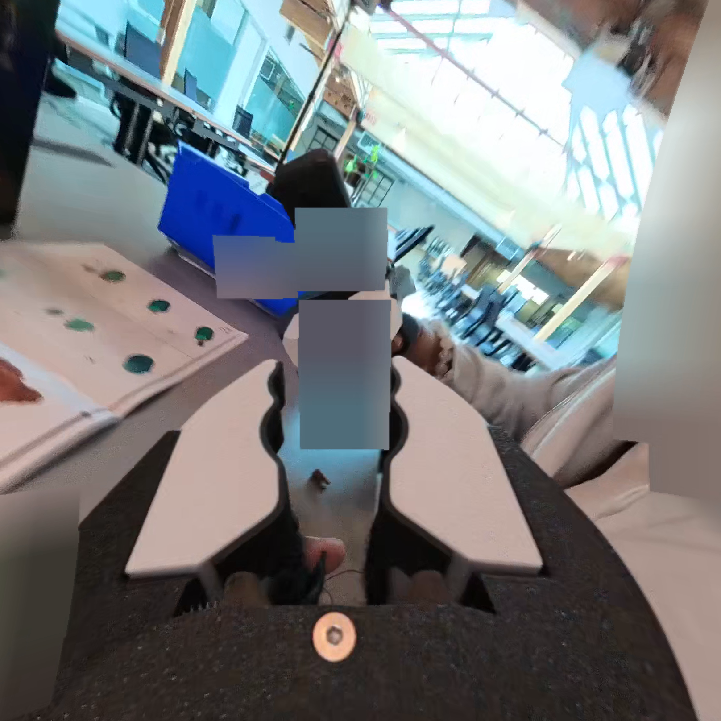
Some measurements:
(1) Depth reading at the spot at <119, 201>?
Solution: From where the picture was taken, the spot at <119, 201> is about 49.9 centimeters away.
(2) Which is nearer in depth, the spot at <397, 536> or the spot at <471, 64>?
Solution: When the spot at <397, 536> and the spot at <471, 64> are compared by distance to the camera, the closer is the spot at <397, 536>.
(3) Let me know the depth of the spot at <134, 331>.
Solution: From where the picture was taken, the spot at <134, 331> is about 27.2 centimeters away.
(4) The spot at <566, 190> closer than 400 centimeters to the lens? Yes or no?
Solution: no
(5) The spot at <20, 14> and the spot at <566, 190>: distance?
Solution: The segment joining the spot at <20, 14> and the spot at <566, 190> has a length of 617.6 centimeters.
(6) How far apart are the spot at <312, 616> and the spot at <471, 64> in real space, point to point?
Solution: The spot at <312, 616> and the spot at <471, 64> are 607.4 centimeters apart.
